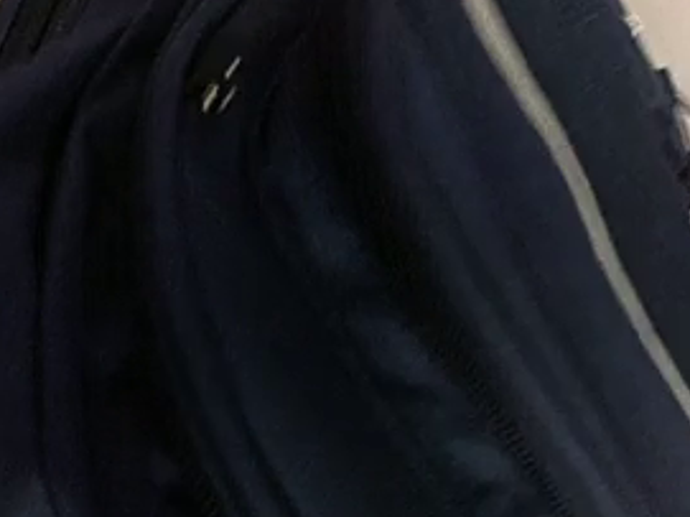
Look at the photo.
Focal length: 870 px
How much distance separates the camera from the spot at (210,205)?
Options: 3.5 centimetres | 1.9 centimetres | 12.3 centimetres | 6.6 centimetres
12.3 centimetres

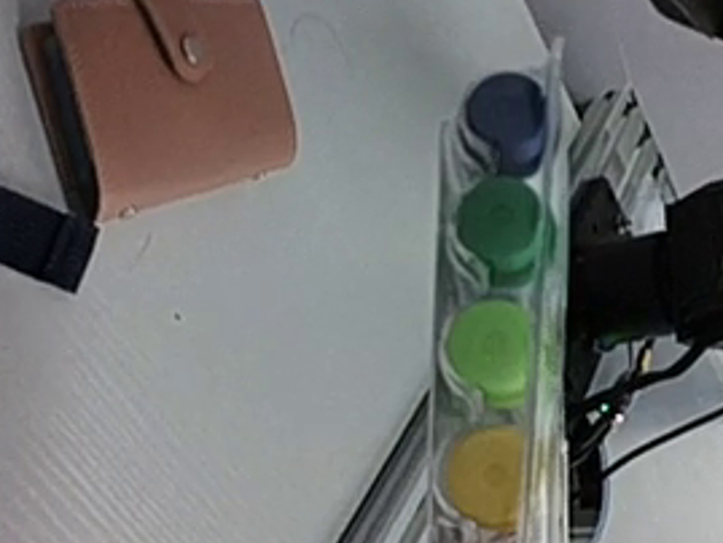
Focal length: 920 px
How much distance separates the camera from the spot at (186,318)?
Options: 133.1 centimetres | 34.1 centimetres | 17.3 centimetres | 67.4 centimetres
34.1 centimetres

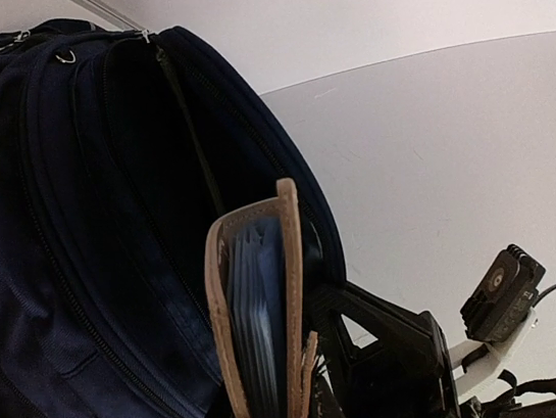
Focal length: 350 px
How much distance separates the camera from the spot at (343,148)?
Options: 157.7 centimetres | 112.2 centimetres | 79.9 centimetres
79.9 centimetres

